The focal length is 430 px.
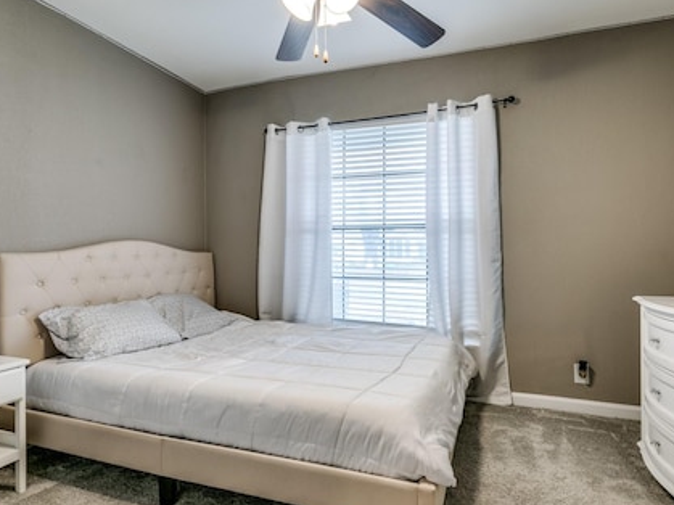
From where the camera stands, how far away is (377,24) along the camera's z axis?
2743mm

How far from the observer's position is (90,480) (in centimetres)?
214

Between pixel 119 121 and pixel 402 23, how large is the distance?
2139 mm

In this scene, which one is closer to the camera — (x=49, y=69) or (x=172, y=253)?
(x=49, y=69)

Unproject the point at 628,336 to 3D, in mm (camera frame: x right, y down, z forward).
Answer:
(1931, 557, 2832)

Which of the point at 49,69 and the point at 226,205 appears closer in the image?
the point at 49,69

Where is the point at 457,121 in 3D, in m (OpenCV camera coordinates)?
(0.88, -0.96, 3.10)

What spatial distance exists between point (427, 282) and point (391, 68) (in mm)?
1718

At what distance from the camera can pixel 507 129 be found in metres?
3.07

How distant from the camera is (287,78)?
3.68 m

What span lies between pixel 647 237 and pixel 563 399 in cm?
122

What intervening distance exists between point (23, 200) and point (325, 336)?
1.97m

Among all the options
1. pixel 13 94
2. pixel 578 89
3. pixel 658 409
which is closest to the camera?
pixel 658 409

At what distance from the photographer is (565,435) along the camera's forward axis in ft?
8.50

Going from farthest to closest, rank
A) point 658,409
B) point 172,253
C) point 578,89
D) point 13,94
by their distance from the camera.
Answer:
point 172,253
point 578,89
point 13,94
point 658,409

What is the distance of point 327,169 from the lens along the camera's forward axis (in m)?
3.49

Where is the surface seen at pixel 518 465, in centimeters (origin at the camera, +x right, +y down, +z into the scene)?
(95, 112, 225)

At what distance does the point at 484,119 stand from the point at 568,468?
223 centimetres

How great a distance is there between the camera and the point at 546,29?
2.83 meters

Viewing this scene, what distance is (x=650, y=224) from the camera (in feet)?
9.06

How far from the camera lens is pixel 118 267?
2923 mm

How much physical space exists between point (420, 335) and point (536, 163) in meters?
1.47

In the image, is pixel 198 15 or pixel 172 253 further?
pixel 172 253
